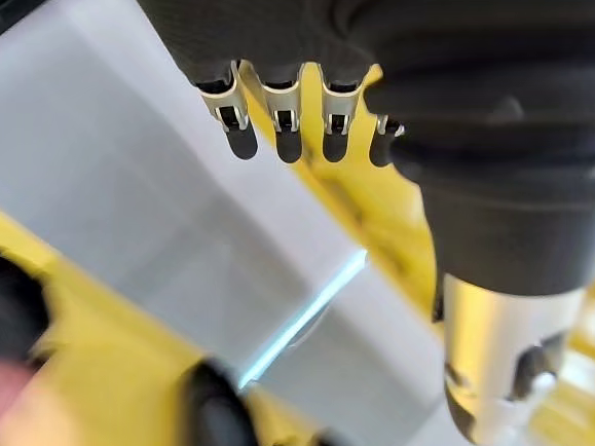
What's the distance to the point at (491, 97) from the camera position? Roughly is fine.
about 6 cm
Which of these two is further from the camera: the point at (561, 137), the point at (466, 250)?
the point at (466, 250)
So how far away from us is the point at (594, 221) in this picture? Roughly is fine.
about 7 cm
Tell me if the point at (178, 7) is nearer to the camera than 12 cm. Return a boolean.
true
